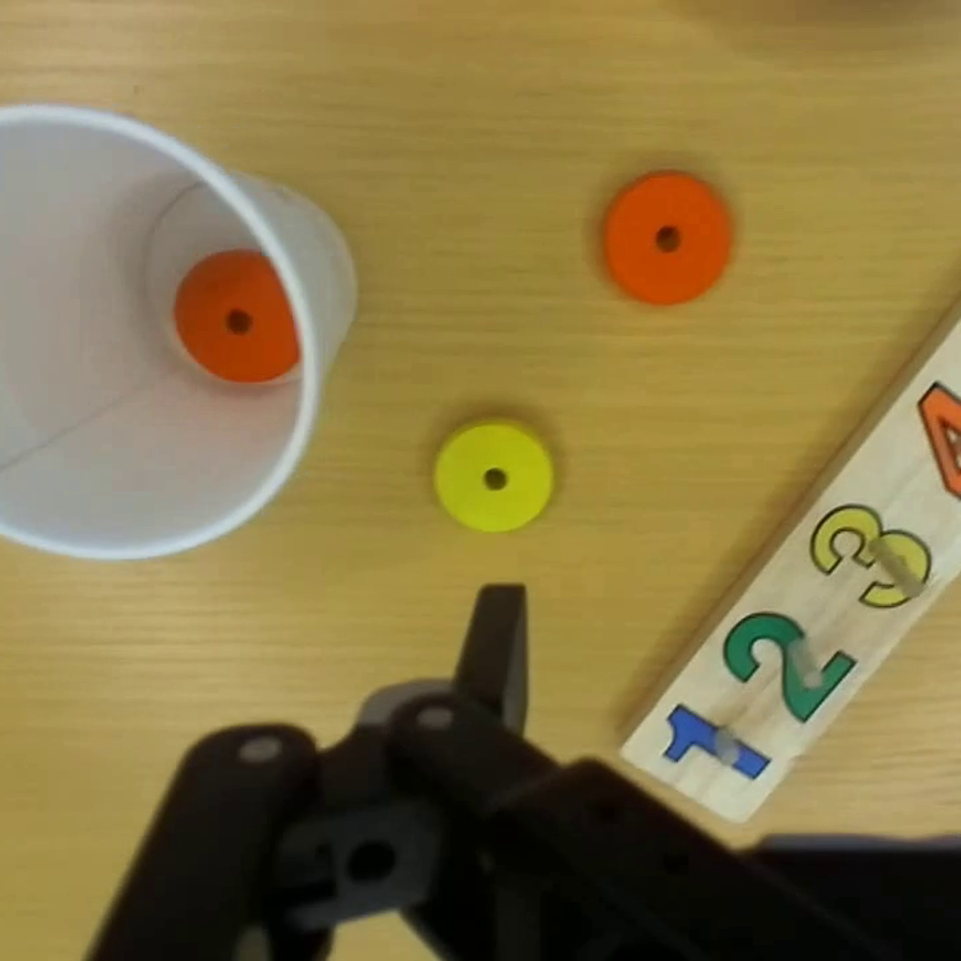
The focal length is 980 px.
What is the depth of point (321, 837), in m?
0.108
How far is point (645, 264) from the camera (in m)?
0.285
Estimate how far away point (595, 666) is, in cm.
33.6
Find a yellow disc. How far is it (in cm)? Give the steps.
Pixel: (493, 471)
Edge pixels: (434, 476), (553, 476)
Size in pixels = 553 - 434 = 119 px
Actual size: about 3.7 cm
Depth = focal length * actual size / size in pixels = 980 * 3.7 / 119 = 30.5 cm
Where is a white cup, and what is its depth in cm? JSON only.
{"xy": [36, 224], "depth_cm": 22.3}
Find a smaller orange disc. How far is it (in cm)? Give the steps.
Pixel: (232, 304)
Edge pixels: (212, 255), (254, 381)
Size in pixels = sqrt((254 - 212)^2 + (381 - 255)^2) = 133 px
Actual size: about 3.7 cm
Depth = focal length * actual size / size in pixels = 980 * 3.7 / 133 = 27.3 cm
